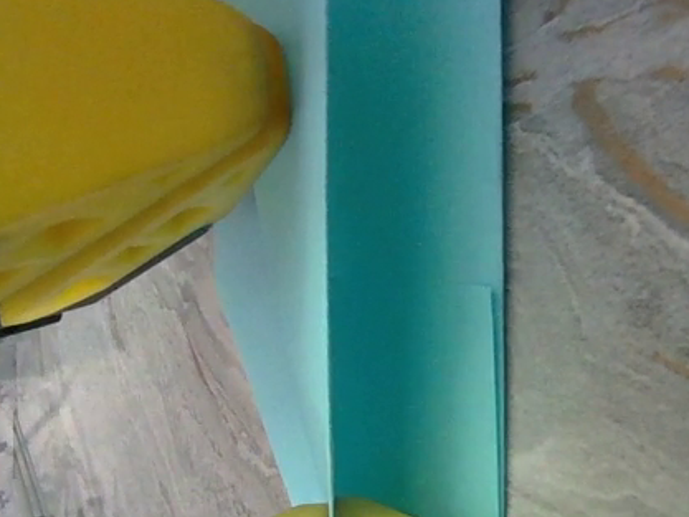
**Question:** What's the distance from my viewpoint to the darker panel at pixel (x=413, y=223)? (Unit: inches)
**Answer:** 3

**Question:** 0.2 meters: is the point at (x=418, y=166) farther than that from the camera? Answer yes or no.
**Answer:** no

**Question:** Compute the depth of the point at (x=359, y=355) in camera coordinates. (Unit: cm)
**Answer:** 9

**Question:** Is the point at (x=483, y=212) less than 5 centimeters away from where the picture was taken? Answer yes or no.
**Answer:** no

